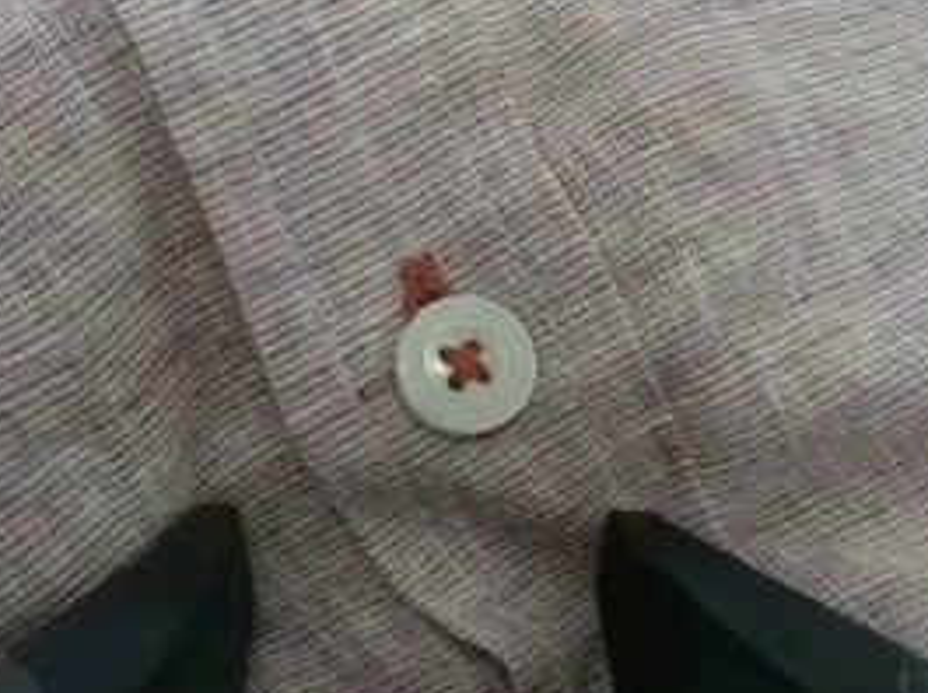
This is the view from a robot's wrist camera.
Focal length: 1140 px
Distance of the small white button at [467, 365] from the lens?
The small white button at [467, 365] is at a depth of 10.5 centimeters.
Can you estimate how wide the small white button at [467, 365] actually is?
Side to side, the width of the small white button at [467, 365] is about 1.3 centimeters.
